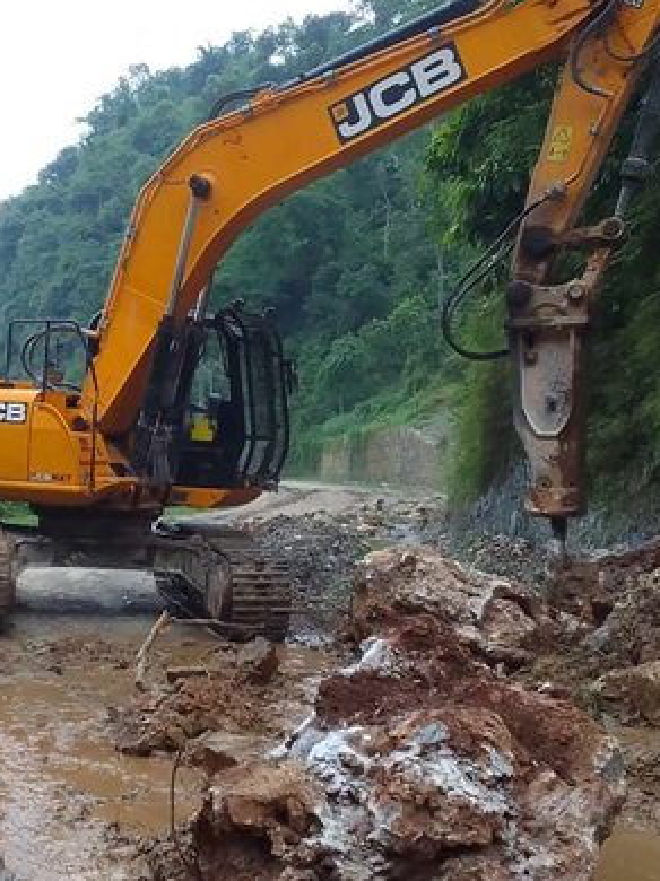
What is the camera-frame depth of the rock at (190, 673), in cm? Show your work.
Edge pixels: (165, 676), (206, 667)
Physical size across the line of sight: about 24.0 cm
Apparent size = sqrt((206 - 165)^2 + (676 - 667)^2) = 42 px
Focal length: about 1330 px
Distance = focal length * physical size / apparent size = 1330 * 24.0 / 42 = 760.0 cm
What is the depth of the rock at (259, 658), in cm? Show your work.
Edge pixels: (257, 637), (257, 684)
Physical size across the line of sight: about 27.1 cm
Apparent size = 684 - 637 = 47 px
Distance = focal length * physical size / apparent size = 1330 * 27.1 / 47 = 766.9 cm
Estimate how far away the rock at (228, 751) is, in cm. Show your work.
Edge pixels: (188, 764), (263, 736)
Physical size across the line of sight: about 34.5 cm
Apparent size = sqrt((263 - 188)^2 + (764 - 736)^2) = 80 px
Distance = focal length * physical size / apparent size = 1330 * 34.5 / 80 = 573.6 cm
